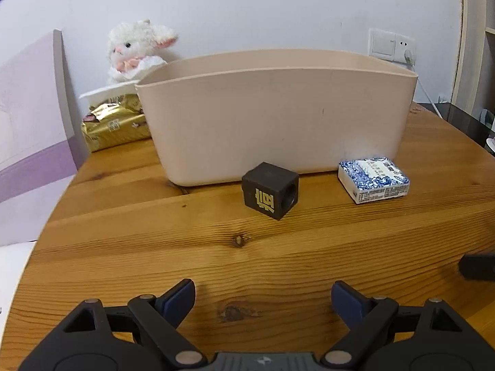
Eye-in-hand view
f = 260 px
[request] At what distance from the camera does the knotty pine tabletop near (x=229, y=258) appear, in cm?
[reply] 19.7
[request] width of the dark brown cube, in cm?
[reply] 5.6
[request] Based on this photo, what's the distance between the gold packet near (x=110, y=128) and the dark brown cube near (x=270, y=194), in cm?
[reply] 32.7
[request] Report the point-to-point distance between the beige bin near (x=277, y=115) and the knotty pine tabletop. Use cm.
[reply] 12.7
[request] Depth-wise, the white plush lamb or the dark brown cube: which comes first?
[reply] dark brown cube
